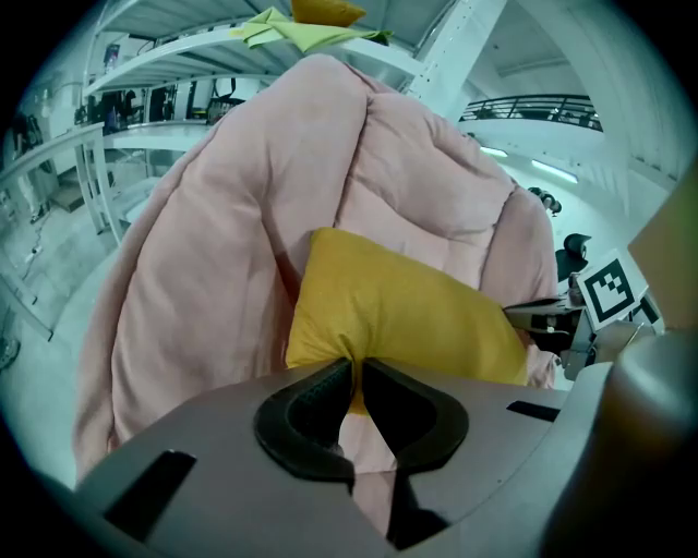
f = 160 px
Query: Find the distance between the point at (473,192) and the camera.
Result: 0.251 m.
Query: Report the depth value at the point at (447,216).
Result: 0.271 m.
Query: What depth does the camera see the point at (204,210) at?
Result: 0.090 m.
